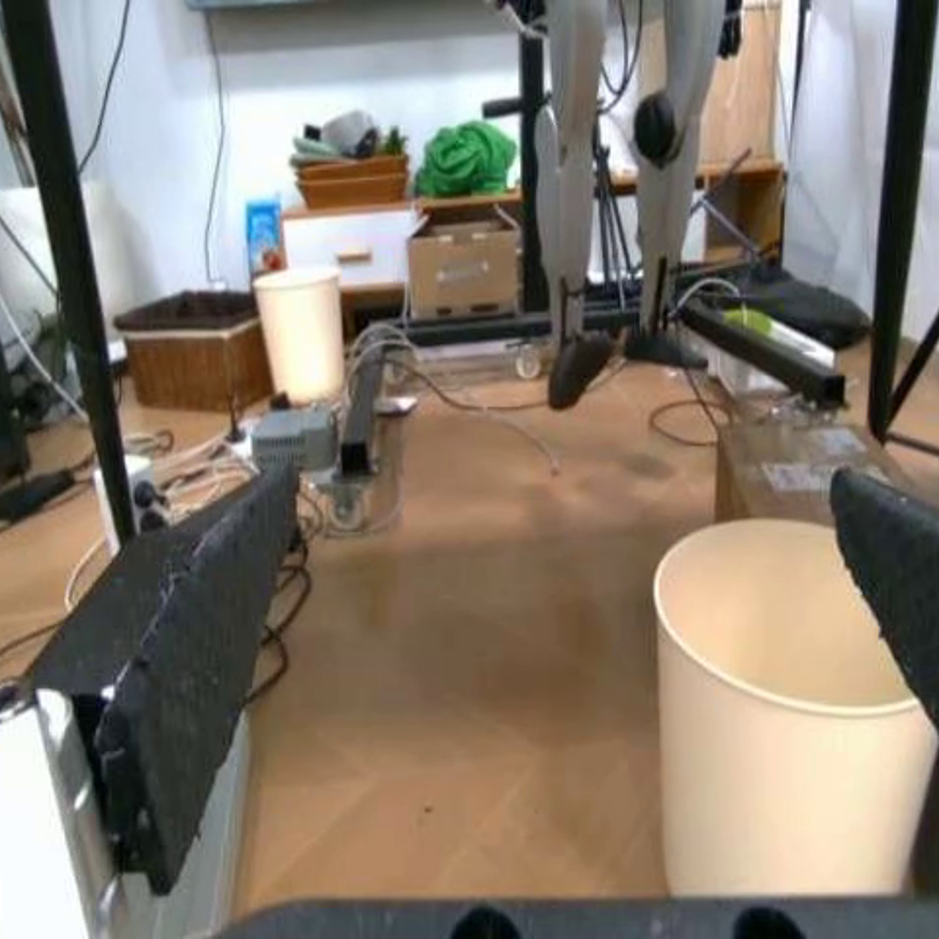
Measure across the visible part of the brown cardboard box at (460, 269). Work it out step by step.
Actual size ≈ 34.8 cm
Edge pixels: (409, 273), (516, 266)
Size in the image = √((516 - 409)² + (273 - 266)²) = 107 px
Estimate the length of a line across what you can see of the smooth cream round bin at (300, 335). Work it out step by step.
Actual size ≈ 21.1 cm
Edge pixels: (265, 338), (342, 333)
Size in the image = √((342 - 265)² + (338 - 333)²) = 77 px
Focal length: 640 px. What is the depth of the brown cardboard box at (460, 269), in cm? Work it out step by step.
Distance = focal length · actual size / size in the image = 640 · 34.8 / 107 = 208.1 cm
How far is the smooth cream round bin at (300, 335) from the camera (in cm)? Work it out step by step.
Distance = focal length · actual size / size in the image = 640 · 21.1 / 77 = 175.4 cm
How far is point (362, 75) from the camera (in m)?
2.35
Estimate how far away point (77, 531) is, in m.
1.30
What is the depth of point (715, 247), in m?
2.44
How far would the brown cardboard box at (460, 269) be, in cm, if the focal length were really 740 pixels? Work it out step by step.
Distance = focal length · actual size / size in the image = 740 · 34.8 / 107 = 240.7 cm
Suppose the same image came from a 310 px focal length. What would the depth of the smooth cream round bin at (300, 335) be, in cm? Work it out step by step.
Distance = focal length · actual size / size in the image = 310 · 21.1 / 77 = 84.9 cm
